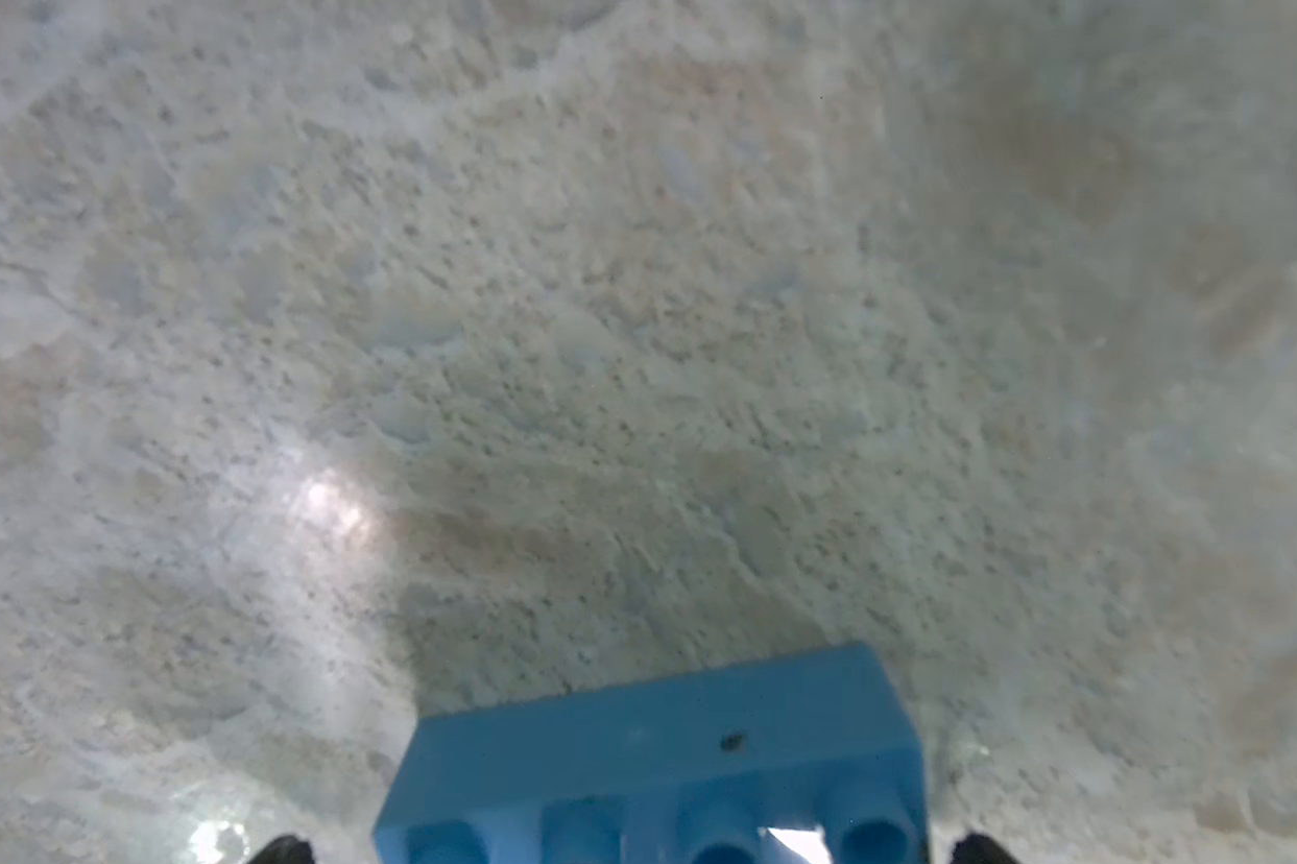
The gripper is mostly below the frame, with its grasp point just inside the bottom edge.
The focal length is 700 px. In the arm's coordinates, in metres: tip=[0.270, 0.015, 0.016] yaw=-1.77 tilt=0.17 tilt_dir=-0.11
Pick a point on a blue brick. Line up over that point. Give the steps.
Blue brick: at (648, 746)
Going straight down, the gripper lands at: (630, 862)
Error right in the image ~ 0.002 m
Error up in the image ~ 0.020 m
Image right, in the arm's axes = (cos(yaw), sin(yaw)) = (cos(-1.77), sin(-1.77)) = (-0.198, -0.980)
Image up, in the arm's axes = (-sin(yaw), cos(yaw)) = (0.980, -0.198)
Move = error right * image right + error up * image up = 0.002 * (-0.198, -0.980) + 0.020 * (0.980, -0.198) = (0.019, -0.006) m
New position = tip + move = (0.270, 0.015) + (0.019, -0.006) = (0.289, 0.009) m
Length of the move = sqrt(0.019**2 + (-0.006)**2) = 0.01992 m
Lined up before the move (within 0.02 m)? 0.01992 < 0.02, so yes
